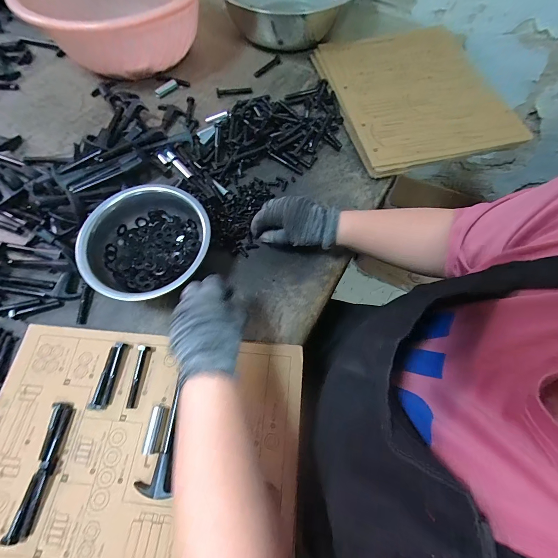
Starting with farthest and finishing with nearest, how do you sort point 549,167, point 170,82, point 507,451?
point 549,167 → point 170,82 → point 507,451

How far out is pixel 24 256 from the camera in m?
0.46

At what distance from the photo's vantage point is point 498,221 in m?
0.28

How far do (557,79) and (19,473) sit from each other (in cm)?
131.4

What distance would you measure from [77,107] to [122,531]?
74.7 centimetres

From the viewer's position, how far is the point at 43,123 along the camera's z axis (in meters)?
0.59

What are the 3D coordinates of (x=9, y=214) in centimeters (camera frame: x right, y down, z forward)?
(-45.6, -10.9, 48.3)

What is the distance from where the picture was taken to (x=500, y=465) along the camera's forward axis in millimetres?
146

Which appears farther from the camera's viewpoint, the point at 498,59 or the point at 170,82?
the point at 498,59

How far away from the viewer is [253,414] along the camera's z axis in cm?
35.1

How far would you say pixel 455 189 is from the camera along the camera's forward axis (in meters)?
1.08

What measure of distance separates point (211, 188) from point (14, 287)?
0.33 metres

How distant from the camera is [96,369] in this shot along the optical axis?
375 millimetres

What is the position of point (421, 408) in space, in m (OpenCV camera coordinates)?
(0.100, 0.091, 0.200)

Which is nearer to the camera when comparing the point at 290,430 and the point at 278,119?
the point at 290,430

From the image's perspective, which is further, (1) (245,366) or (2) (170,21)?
(2) (170,21)

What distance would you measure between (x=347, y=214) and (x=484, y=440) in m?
0.30

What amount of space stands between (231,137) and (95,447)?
52.5 cm

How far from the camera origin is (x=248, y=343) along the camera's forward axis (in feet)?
1.26

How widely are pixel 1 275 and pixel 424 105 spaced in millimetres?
820

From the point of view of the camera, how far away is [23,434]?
345 millimetres

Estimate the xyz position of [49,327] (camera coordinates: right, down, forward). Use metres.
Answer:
(-0.316, 0.067, 0.394)

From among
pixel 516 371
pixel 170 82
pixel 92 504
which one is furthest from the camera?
pixel 170 82
